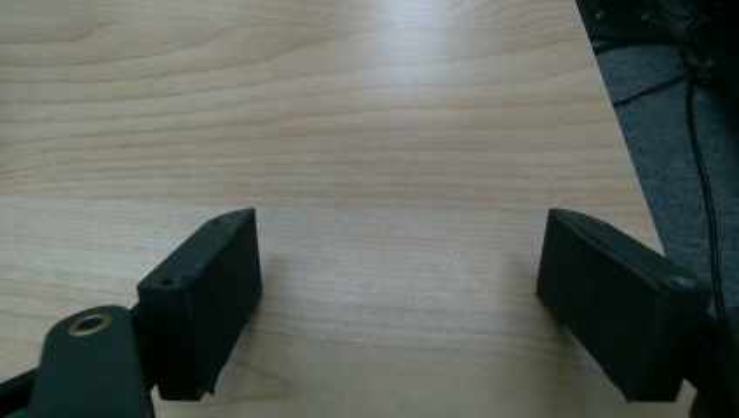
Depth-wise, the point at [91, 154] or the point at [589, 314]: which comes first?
the point at [589, 314]
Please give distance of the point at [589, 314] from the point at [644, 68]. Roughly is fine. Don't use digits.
one hundred thirty-nine centimetres
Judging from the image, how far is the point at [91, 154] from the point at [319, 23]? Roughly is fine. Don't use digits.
ten centimetres
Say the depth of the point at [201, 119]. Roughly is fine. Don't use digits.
thirteen centimetres
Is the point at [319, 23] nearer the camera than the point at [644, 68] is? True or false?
true
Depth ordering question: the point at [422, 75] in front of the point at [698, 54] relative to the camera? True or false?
true
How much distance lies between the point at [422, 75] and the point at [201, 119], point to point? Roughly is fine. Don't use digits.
eight centimetres
